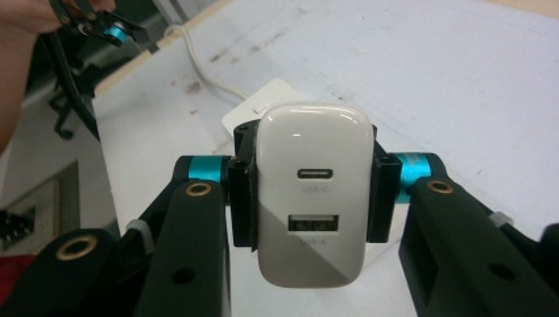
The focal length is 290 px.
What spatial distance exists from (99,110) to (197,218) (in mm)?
540

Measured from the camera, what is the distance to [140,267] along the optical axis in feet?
0.202

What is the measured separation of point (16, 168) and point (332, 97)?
7.066 ft

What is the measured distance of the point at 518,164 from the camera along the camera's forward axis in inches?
8.80

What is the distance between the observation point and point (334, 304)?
0.705 feet

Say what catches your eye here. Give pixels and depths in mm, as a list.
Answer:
- white charger (314, 202): 88 mm

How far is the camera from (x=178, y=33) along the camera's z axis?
1.836 ft

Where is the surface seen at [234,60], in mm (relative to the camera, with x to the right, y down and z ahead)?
(-70, -151, 442)

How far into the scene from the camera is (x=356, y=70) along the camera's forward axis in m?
0.342

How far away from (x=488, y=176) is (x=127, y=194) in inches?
15.12

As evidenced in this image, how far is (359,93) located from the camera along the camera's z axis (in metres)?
0.321

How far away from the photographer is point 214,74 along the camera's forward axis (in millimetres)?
440

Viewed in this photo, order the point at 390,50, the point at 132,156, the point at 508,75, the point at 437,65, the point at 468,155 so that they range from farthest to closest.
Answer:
the point at 132,156, the point at 390,50, the point at 437,65, the point at 508,75, the point at 468,155

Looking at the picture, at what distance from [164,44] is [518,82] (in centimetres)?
55.6

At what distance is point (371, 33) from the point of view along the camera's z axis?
0.369 meters

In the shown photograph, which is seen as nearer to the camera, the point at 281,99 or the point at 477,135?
the point at 477,135

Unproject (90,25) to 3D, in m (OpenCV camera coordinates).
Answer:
(-0.185, -0.130, 0.279)

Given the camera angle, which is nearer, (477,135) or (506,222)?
(506,222)
